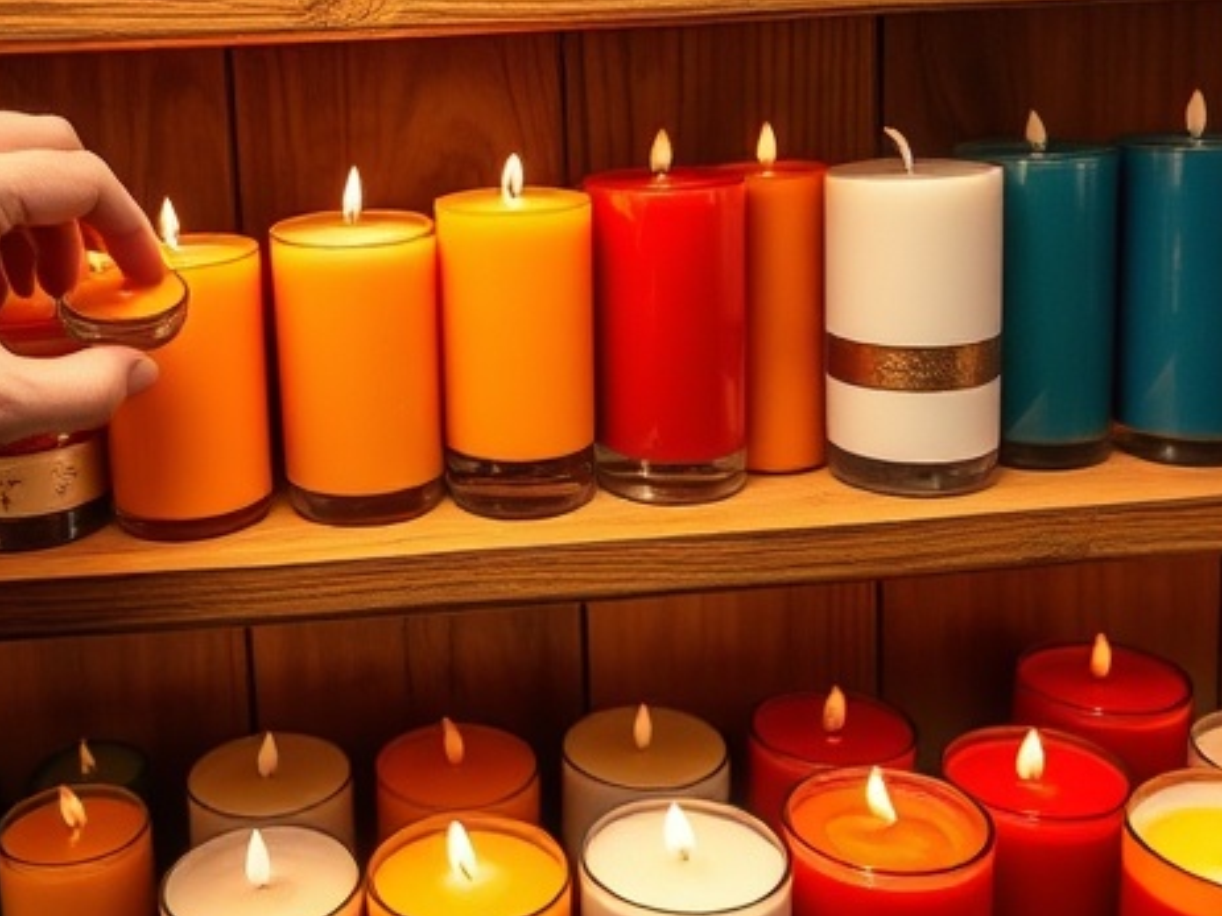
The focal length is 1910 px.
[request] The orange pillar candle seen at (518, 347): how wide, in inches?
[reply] I'd put it at 1.9 inches.
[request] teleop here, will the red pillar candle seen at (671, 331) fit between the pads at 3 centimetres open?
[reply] No.
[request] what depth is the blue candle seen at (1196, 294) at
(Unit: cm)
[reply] About 65.6 centimetres.
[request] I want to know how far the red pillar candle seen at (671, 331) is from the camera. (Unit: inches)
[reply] Somewhere near 25.5 inches.
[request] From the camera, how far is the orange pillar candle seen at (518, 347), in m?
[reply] Maybe 0.643 metres.
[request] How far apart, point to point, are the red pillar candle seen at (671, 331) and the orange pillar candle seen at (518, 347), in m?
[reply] About 0.053 metres.
